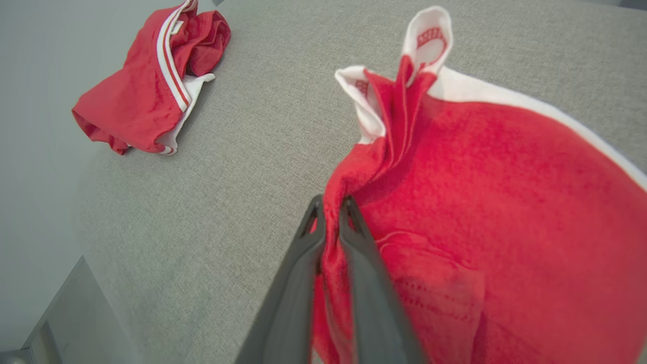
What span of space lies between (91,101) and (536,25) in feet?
1.446

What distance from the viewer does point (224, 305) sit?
18.9cm

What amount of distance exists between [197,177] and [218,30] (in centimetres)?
20.6

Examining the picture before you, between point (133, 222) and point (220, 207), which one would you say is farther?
point (133, 222)

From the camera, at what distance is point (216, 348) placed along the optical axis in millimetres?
181

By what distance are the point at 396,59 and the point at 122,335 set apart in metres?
0.369

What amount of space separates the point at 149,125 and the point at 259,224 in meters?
0.174

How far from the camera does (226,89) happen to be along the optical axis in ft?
0.942

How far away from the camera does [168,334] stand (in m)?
0.204

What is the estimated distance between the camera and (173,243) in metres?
0.229

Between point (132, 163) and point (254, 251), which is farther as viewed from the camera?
point (132, 163)

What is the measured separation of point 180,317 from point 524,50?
35.2 cm

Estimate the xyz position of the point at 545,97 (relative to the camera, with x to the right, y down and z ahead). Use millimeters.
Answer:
(154, -58, 168)

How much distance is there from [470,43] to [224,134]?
0.243 m

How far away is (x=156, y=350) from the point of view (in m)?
0.206

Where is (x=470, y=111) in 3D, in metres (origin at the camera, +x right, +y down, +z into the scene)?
(0.080, -0.038, 0.134)

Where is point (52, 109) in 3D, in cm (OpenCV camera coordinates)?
(-64.5, -17.1, 56.1)

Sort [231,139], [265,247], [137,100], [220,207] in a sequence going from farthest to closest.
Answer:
[137,100] > [231,139] > [220,207] > [265,247]

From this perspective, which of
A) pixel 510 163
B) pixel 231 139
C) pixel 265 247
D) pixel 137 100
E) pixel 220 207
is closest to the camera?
pixel 510 163

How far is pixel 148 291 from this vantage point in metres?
0.226

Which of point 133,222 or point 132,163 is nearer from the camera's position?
point 133,222

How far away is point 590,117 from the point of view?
15.3cm

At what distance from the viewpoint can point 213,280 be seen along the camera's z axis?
200mm
